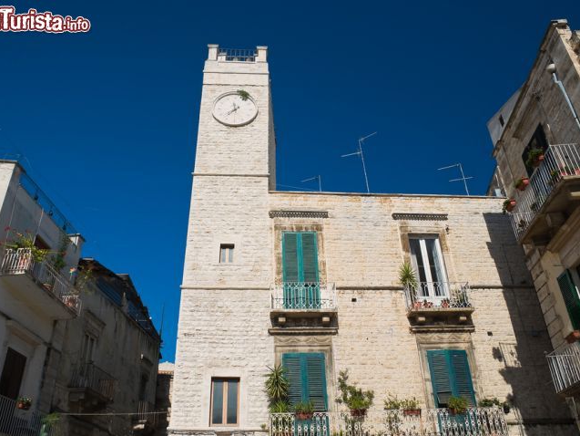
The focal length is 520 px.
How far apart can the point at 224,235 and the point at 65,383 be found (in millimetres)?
7557

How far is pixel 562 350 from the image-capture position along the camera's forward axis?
40.0 ft

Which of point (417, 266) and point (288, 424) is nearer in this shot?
point (288, 424)

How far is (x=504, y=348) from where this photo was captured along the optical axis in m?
14.4

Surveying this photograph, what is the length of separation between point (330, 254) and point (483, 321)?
4.67m

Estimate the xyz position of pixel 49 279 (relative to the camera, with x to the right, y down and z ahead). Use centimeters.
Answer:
(-734, 188, 1583)

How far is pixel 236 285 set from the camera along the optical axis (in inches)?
576

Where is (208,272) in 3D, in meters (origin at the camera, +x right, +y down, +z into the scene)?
(-2.30, 1.54, 14.78)

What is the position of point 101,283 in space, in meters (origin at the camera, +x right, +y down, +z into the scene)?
(-7.62, 2.63, 21.00)

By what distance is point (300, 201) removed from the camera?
53.8ft

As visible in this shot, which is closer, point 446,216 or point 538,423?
point 538,423

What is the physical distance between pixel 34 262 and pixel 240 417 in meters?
7.32

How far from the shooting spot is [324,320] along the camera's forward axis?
46.0 feet

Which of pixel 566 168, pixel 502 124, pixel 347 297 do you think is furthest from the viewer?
pixel 502 124

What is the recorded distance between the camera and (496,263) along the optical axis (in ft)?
52.1

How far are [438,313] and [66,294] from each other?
11490 mm

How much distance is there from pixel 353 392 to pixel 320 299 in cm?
257

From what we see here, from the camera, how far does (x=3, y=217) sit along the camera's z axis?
14.4m

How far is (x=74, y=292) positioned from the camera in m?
16.8

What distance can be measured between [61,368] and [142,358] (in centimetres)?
736

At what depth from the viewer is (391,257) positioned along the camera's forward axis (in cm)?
1557

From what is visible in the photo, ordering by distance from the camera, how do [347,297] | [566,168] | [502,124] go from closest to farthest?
[566,168] → [347,297] → [502,124]
